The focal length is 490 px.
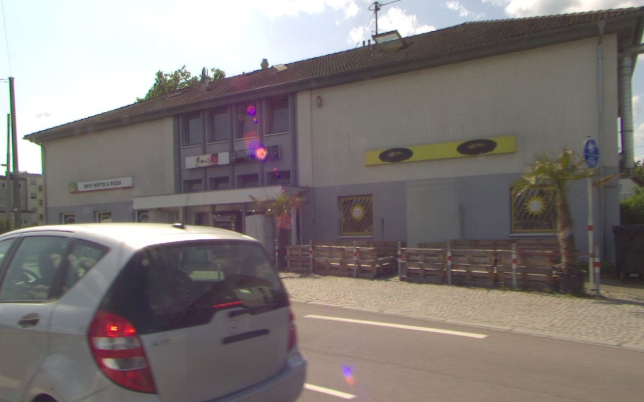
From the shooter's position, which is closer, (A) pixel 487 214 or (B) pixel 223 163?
(A) pixel 487 214

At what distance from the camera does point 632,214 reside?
3739 cm

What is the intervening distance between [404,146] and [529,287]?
784 cm

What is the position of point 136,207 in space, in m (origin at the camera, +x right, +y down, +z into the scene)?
(-7.98, 0.25, 20.85)

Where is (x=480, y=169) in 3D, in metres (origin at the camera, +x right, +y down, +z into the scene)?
(5.07, -0.97, 16.22)

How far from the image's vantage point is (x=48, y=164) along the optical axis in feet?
89.9

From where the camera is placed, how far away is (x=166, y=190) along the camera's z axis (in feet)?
74.9

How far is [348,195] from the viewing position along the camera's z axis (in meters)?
18.4

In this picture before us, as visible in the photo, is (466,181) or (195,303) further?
(466,181)

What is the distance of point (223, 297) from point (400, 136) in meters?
14.2

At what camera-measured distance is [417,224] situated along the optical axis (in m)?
17.2

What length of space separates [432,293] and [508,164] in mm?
6671

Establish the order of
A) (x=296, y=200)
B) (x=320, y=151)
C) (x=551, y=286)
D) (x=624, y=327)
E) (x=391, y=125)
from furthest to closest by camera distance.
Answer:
1. (x=320, y=151)
2. (x=391, y=125)
3. (x=296, y=200)
4. (x=551, y=286)
5. (x=624, y=327)

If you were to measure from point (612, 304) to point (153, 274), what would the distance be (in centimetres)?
920

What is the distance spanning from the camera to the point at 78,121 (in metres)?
27.3

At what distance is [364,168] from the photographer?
59.6ft

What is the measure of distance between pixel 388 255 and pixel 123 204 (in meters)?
14.3

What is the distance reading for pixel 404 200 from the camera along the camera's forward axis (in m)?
17.4

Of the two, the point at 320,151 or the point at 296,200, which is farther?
the point at 320,151

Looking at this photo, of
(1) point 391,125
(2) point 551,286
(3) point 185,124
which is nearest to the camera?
(2) point 551,286

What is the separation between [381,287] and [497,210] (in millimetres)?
5880

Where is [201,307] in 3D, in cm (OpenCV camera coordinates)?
(-97, 82, 388)

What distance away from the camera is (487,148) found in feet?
52.6
